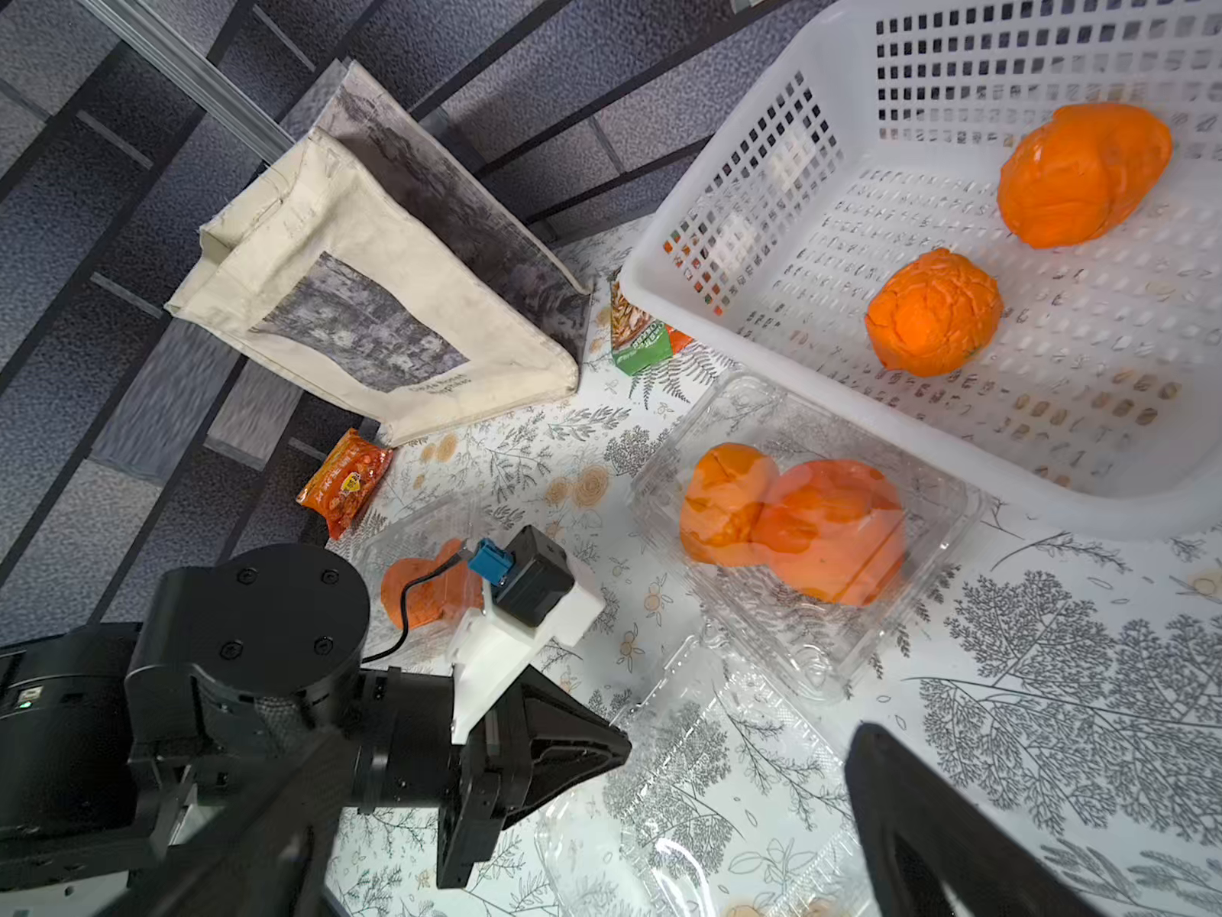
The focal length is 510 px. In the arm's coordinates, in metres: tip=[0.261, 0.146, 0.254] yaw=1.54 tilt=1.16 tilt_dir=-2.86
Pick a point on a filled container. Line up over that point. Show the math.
Filled container: at (813, 670)
Spot straight below the gripper: (872, 810)
Offset right in the picture ≈ -0.014 m
Offset up in the picture ≈ 0.066 m
Picture right, in the arm's axes = (cos(yaw), sin(yaw)) = (cos(1.54), sin(1.54)) = (0.031, 1.000)
Picture up, in the arm's axes = (-sin(yaw), cos(yaw)) = (-1.000, 0.031)
Move = offset right × picture right + offset up × picture up = -0.014 × (0.031, 1.000) + 0.066 × (-1.000, 0.031) = (-0.066, -0.012) m
Goal = tip + move = (0.261, 0.146) + (-0.066, -0.012) = (0.195, 0.134) m
Distance to move = √((-0.066)² + (-0.012)²) = 0.067 m
Lined up to begin with (within 0.02 m)? 0.067 ≥ 0.02, so no
